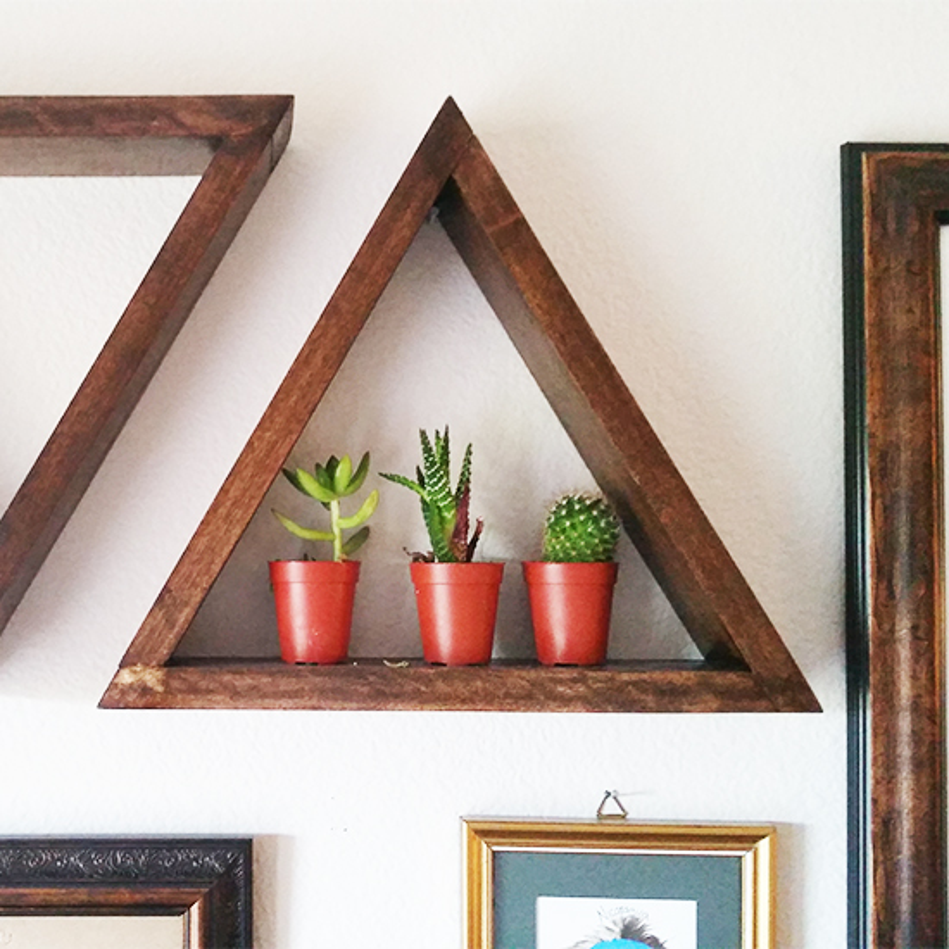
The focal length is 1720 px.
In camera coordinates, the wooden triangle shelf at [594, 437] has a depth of 38in.
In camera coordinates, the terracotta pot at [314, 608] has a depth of 38in.
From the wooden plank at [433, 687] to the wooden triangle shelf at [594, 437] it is 7in.
